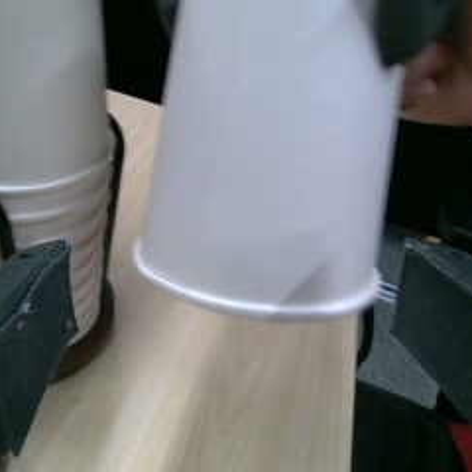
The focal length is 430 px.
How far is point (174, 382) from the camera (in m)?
0.253
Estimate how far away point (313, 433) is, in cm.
24.5
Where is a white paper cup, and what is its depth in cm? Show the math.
Location: (258, 244)
Endpoints: (160, 143), (388, 168)
Apparent span = √((388 - 160)² + (168 - 143)²) = 229 px
Real span ≈ 6.5 cm
Depth = focal length × real span / apparent span = 430 × 6.5 / 229 = 12.2 cm
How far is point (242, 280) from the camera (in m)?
0.114
